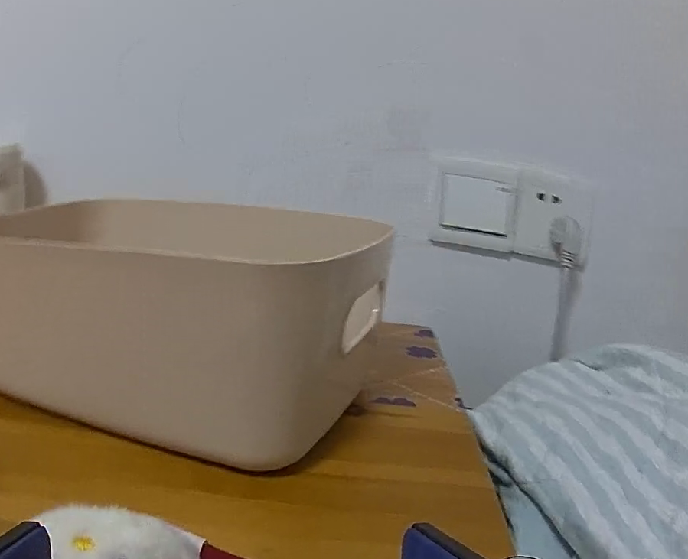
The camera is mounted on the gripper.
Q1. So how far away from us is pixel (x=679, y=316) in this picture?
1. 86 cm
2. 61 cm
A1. 2.

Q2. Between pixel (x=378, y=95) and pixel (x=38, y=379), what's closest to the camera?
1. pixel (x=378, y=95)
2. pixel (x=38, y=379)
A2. 2.

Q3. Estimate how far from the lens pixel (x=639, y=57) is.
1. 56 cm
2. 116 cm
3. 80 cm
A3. 1.

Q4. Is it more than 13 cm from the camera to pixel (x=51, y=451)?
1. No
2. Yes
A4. 2.

